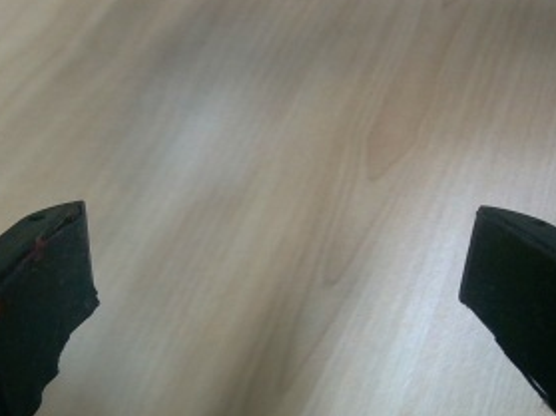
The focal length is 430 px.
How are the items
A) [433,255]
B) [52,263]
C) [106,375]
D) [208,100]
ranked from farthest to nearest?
[208,100]
[433,255]
[106,375]
[52,263]

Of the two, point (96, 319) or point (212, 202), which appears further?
point (212, 202)

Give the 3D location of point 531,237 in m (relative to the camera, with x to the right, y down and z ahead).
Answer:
(0.043, 0.005, 0.079)

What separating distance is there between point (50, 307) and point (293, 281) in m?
0.14

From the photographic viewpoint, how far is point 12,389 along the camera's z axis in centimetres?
6.4

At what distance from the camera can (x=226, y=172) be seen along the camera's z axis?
0.720ft

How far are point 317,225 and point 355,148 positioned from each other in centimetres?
4.8

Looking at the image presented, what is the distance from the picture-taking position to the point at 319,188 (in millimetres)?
218

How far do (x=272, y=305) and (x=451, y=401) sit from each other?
83 mm

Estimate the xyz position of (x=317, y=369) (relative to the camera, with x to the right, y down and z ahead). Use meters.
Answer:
(0.017, 0.069, 0.185)

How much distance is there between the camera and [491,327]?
0.09 metres

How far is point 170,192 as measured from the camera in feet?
0.70

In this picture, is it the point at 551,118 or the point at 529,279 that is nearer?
the point at 529,279

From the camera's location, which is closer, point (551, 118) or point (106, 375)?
point (106, 375)

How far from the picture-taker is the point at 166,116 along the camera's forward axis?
231 mm

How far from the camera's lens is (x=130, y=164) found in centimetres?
22.0

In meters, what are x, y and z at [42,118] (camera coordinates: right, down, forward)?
(-0.130, -0.050, 0.228)

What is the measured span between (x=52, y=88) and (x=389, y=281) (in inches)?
8.22

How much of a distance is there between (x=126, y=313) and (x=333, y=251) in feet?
0.33

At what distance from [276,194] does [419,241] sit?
71mm

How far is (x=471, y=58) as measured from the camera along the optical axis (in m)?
0.25

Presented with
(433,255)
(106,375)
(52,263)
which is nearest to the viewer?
(52,263)

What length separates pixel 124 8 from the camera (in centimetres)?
26.1
